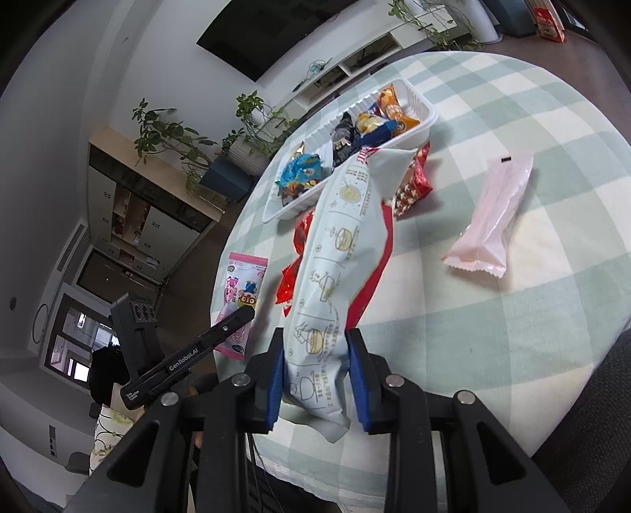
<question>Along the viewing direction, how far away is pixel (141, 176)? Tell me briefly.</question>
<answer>Roughly 2350 mm from the viewpoint.</answer>
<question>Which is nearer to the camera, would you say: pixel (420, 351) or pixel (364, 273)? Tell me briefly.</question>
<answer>Closer: pixel (364, 273)</answer>
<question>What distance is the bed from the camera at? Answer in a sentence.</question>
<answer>I can't see the bed here.</answer>
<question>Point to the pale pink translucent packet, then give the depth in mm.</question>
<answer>(489, 217), 117 mm</answer>
